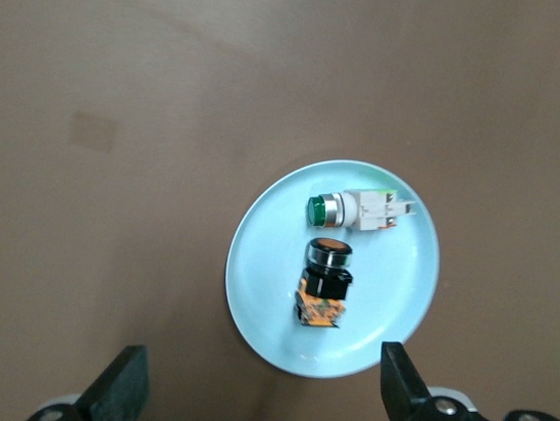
Quick one: depth of the spot at (177, 416)? In millimeters, please.
331 millimeters.
Quick one: depth of the spot at (102, 208)? In millimeters, please.
295 millimeters.
Quick one: depth of the spot at (300, 366)? In millimeters, please.
334 millimeters.
Quick one: depth of the spot at (117, 224)? In millimeters, please.
298 millimeters.
Quick one: depth of the spot at (183, 92)? In millimeters, please.
294 millimeters.
Quick one: depth of the spot at (185, 286)? In millimeters, please.
316 millimeters.
depth of the spot at (520, 221)
In millimeters, please.
373 millimeters.
